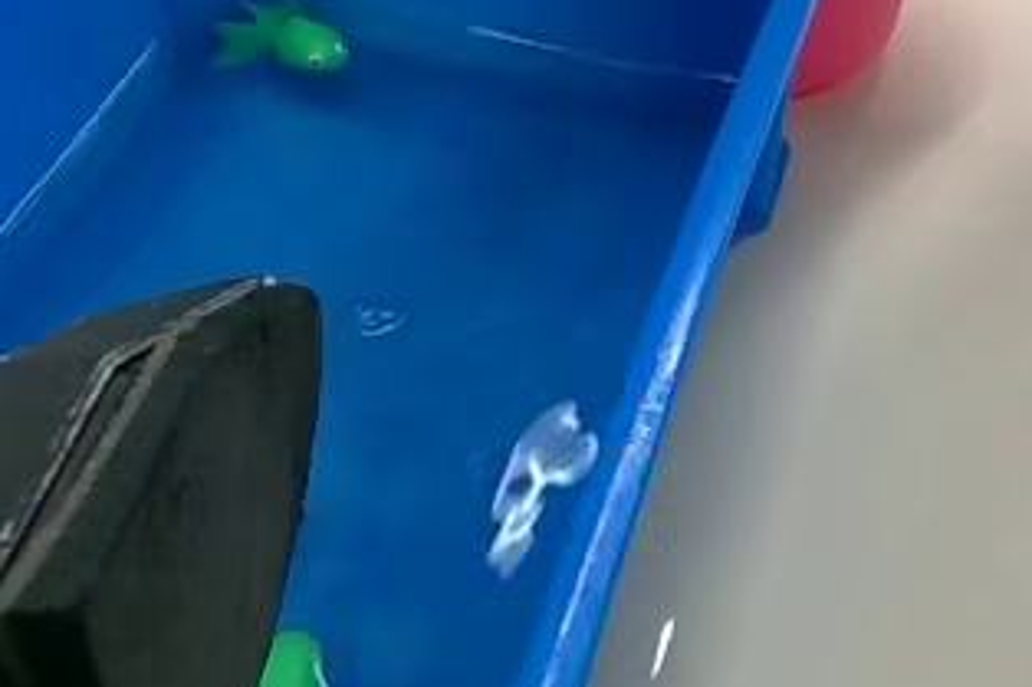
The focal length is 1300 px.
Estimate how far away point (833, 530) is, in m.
0.31
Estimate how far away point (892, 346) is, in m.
0.35
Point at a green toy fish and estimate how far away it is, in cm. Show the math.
Location: (307, 47)
Opposite edges: (217, 31), (341, 40)
Apparent size = sqrt((341 - 217)^2 + (40 - 31)^2) = 124 px
Real size ≈ 3.7 cm
Depth = focal length * real size / apparent size = 1300 * 3.7 / 124 = 38.8 cm
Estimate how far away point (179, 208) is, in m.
0.34
